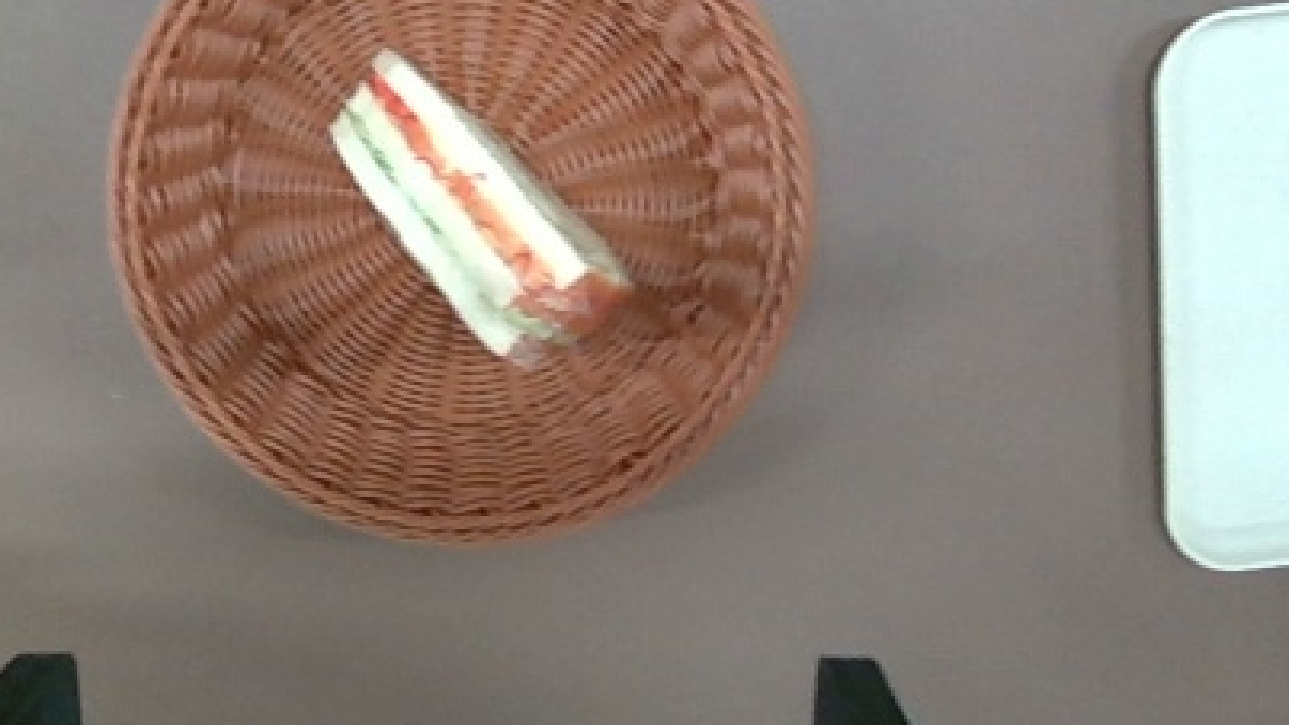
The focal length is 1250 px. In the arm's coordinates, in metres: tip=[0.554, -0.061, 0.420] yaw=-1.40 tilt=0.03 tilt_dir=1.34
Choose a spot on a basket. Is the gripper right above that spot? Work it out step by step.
Basket: at (206, 296)
Where the gripper would land: (531, 294)
Gap right in the image ≈ -0.148 m
Gap up in the image ≈ -0.016 m
Image right, in the arm's axes = (cos(yaw), sin(yaw)) = (cos(-1.40), sin(-1.40)) = (0.170, -0.985)
Image up, in the arm's axes = (-sin(yaw), cos(yaw)) = (0.985, 0.170)
Move = gap right × image right + gap up × image up = -0.148 × (0.170, -0.985) + (-0.016) × (0.985, 0.170) = (-0.041, 0.143) m
Target = tip + move = (0.554, -0.061) + (-0.041, 0.143) = (0.513, 0.082) m
Distance to move = √((-0.041)² + 0.143²) = 0.149 m
Lined up (within 0.02 m)? 0.149 ≥ 0.02, so no
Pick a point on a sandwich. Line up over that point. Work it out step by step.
Sandwich: at (476, 213)
Where the gripper would land: (531, 294)
Gap right in the image ≈ -0.022 m
Gap up in the image ≈ 0.027 m
Image right, in the arm's axes = (cos(yaw), sin(yaw)) = (cos(-1.40), sin(-1.40)) = (0.170, -0.985)
Image up, in the arm's axes = (-sin(yaw), cos(yaw)) = (0.985, 0.170)
Move = gap right × image right + gap up × image up = -0.022 × (0.170, -0.985) + 0.027 × (0.985, 0.170) = (0.023, 0.026) m
Target = tip + move = (0.554, -0.061) + (0.023, 0.026) = (0.577, -0.035) m
Distance to move = √(0.023² + 0.026²) = 0.035 m
Already lined up (within 0.02 m)? 0.035 ≥ 0.02, so no
